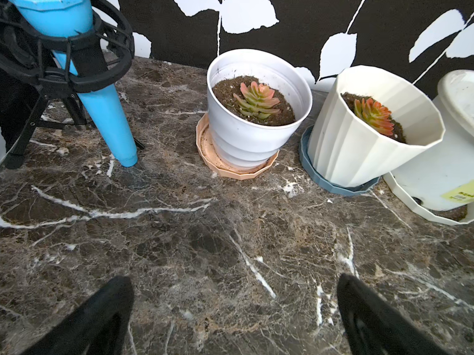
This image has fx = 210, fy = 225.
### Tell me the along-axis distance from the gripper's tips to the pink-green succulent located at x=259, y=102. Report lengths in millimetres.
210 millimetres

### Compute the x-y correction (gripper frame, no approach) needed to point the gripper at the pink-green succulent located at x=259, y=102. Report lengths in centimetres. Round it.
3 centimetres right, 3 centimetres up

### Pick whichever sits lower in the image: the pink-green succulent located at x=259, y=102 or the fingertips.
the fingertips

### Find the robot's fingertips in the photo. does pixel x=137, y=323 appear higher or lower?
lower

